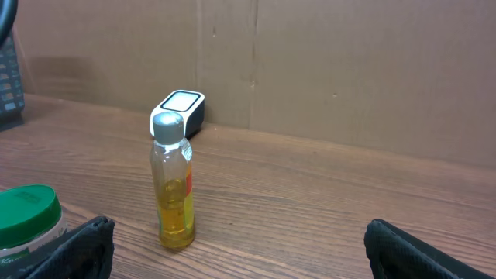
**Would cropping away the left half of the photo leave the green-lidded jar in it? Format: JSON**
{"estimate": "no"}

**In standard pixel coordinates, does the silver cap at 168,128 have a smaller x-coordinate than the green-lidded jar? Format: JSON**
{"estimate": "no"}

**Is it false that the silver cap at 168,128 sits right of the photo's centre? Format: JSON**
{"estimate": "yes"}

